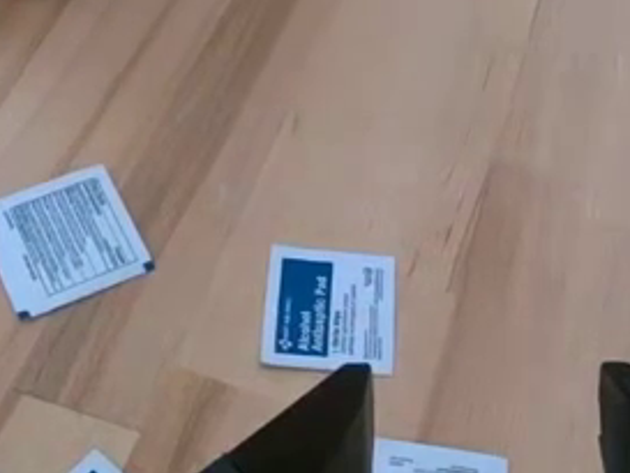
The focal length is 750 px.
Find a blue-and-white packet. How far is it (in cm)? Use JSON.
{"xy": [331, 308], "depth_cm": 28.9}
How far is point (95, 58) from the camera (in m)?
0.313
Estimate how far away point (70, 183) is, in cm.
28.6
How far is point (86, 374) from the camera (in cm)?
25.8
